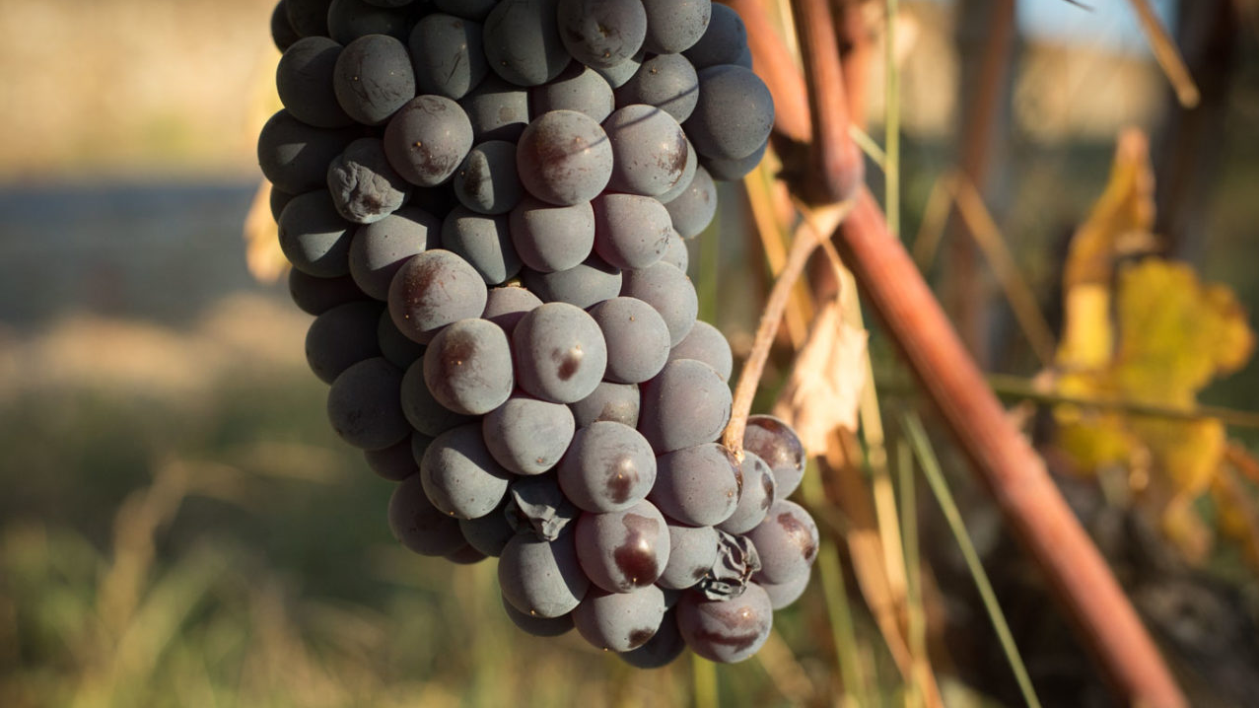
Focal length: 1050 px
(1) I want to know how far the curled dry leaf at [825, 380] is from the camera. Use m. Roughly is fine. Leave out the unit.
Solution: 0.18
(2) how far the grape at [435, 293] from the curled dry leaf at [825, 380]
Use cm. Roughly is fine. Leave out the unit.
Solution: 7
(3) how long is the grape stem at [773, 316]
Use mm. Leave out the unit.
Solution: 40
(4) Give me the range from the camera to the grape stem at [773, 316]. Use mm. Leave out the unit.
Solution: 159
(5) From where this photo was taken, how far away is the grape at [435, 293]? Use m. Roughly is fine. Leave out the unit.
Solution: 0.14
